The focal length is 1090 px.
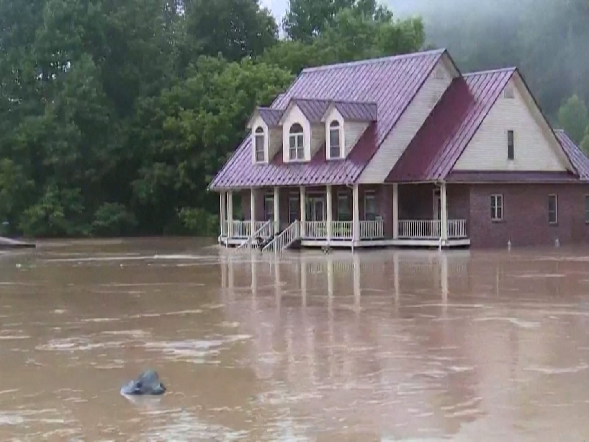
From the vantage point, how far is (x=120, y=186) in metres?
62.0

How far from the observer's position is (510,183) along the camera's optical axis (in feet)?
132

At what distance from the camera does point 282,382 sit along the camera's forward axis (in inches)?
481

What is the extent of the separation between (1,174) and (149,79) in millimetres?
9826

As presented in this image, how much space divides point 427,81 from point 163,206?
23.8 m

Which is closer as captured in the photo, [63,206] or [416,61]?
[416,61]

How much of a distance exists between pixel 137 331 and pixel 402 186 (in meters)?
26.2

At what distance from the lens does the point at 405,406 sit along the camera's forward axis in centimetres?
1080

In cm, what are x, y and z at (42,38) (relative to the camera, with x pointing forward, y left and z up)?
(5723, 1317, 953)

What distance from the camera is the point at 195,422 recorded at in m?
10.4

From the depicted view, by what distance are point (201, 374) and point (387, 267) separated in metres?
17.8

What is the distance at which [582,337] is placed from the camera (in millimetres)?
15015

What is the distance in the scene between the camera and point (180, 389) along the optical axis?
12.0 meters

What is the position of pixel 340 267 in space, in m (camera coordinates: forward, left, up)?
(30.73, -1.30, -1.31)

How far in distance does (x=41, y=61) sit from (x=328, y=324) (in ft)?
144

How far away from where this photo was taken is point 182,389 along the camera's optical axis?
39.4ft

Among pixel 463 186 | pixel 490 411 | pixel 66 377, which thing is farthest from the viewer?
pixel 463 186

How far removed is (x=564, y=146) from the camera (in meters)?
45.5

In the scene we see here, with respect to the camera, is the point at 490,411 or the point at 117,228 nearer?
the point at 490,411

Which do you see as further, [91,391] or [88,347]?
[88,347]

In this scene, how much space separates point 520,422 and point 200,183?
49017mm

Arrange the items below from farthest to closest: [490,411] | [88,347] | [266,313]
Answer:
1. [266,313]
2. [88,347]
3. [490,411]

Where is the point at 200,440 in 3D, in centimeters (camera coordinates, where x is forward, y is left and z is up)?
(971, 83, -195)
